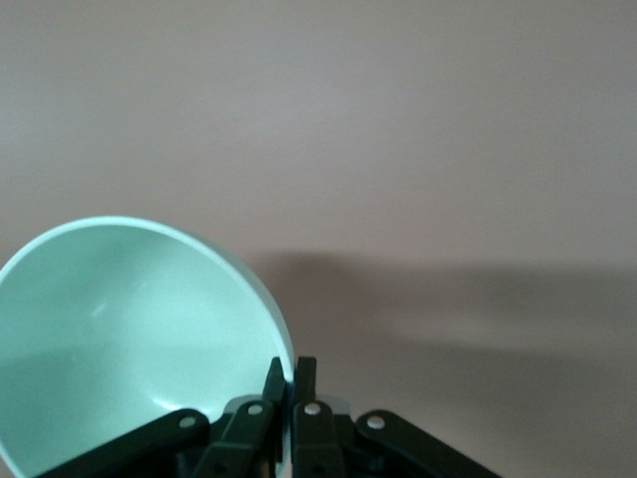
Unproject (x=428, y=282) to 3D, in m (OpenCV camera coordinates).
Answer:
(0.072, 0.028, 0.259)

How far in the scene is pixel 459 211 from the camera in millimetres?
249

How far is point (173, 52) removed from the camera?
279 millimetres

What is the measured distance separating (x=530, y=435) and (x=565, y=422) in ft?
0.079

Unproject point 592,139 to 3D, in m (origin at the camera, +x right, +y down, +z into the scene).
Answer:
(0.163, -0.060, 0.228)

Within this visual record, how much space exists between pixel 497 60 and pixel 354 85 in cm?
8.8

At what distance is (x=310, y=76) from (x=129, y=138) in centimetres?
14.8

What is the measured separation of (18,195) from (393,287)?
0.319 metres

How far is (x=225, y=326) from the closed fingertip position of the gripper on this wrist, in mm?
48

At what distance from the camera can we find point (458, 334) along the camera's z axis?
10.17 inches

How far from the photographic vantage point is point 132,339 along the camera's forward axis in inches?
7.38

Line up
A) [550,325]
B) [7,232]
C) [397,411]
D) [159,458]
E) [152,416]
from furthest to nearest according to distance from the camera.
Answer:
[7,232] → [397,411] → [550,325] → [152,416] → [159,458]

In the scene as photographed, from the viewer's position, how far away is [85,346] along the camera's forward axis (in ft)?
0.579

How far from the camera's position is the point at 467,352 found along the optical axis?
258mm

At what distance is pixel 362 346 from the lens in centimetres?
27.5

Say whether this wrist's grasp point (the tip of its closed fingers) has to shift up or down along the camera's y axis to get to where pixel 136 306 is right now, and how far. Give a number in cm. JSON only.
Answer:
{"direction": "up", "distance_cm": 2.8}

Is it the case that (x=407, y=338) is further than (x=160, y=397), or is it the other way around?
(x=407, y=338)

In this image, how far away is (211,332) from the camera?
191 millimetres

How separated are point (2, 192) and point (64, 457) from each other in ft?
0.881

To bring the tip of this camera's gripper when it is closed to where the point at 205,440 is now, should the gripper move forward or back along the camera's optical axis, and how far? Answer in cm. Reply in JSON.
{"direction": "back", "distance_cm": 5.5}

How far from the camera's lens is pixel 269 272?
283 millimetres

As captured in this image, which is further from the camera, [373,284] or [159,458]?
[373,284]

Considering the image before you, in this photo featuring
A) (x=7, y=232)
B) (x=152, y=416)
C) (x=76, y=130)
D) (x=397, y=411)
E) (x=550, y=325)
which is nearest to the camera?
(x=152, y=416)

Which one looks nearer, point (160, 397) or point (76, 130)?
point (160, 397)

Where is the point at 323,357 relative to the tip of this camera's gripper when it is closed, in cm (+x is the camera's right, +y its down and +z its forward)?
(1.3, 2.6, 11.8)

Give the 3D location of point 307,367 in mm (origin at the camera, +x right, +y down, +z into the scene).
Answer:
(-5, 49, 147)
